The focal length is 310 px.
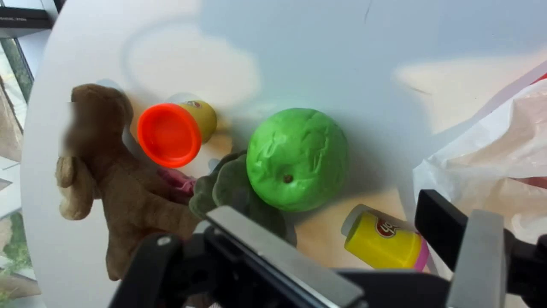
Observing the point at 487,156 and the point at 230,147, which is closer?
the point at 487,156

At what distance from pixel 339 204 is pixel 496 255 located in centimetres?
20.1

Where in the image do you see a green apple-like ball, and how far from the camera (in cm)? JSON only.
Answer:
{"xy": [297, 158], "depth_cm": 21.1}

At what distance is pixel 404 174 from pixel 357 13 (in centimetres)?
13.6

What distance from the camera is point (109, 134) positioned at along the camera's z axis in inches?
11.02

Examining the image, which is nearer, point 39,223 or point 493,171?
point 493,171

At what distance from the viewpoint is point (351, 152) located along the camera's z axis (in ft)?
0.892

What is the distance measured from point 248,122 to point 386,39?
5.16 inches

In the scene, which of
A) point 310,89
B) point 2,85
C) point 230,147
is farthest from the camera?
point 2,85

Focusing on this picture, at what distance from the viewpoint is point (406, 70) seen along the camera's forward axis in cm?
23.9

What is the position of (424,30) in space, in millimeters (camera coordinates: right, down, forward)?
(108, -90, 227)

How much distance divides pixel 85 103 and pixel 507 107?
0.321m

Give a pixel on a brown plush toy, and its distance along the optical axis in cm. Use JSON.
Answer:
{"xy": [141, 209], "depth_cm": 26.4}

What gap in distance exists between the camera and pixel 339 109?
0.261 m

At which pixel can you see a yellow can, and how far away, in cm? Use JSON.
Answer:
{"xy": [380, 244], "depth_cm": 25.5}

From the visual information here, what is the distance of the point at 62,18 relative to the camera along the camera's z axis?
0.290m

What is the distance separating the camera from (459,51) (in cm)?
22.6

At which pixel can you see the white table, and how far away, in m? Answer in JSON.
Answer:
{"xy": [376, 30], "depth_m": 0.234}

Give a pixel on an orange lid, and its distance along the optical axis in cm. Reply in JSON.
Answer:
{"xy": [169, 134], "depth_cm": 24.9}

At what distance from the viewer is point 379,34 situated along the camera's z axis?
23.4 cm

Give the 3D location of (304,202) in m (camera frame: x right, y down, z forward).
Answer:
(0.021, 0.033, 0.222)

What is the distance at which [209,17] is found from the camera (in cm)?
25.9
